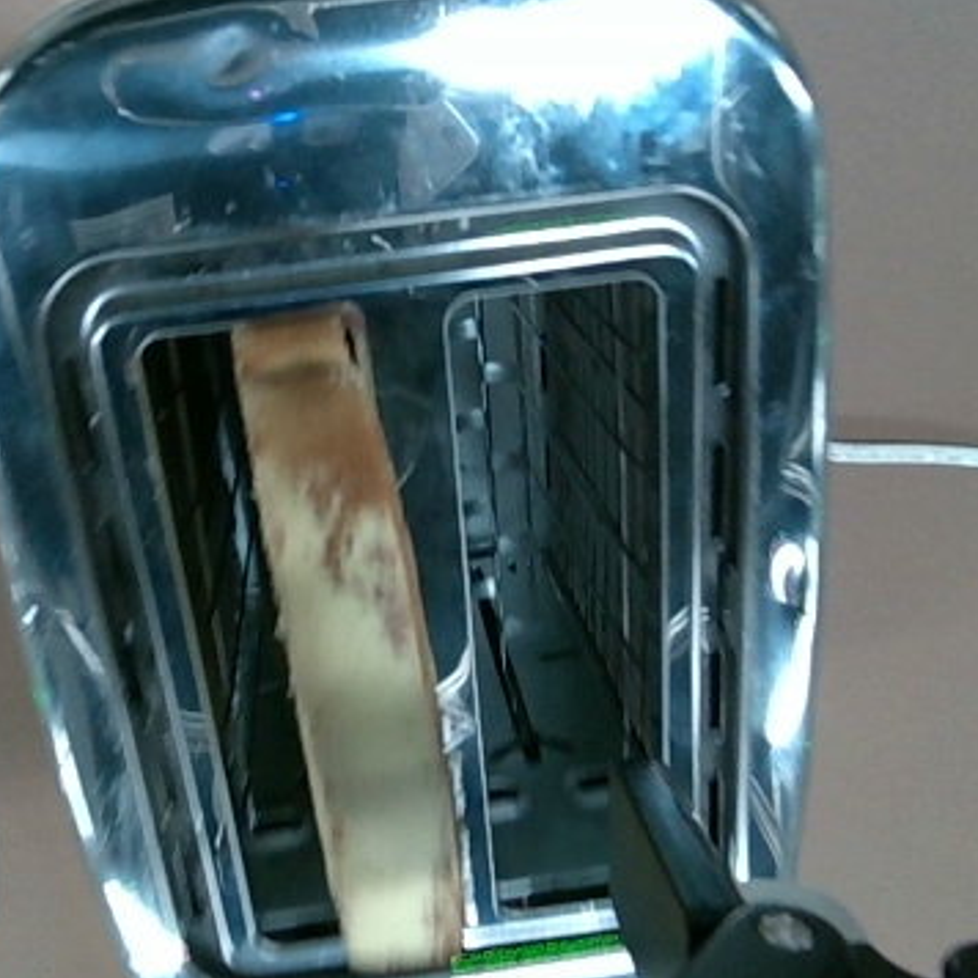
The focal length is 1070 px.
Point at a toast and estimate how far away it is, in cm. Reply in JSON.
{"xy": [350, 668], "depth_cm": 15.0}
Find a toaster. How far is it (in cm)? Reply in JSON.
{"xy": [391, 34], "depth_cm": 16.0}
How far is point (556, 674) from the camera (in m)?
0.297
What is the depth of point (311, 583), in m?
0.150
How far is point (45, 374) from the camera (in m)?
0.175
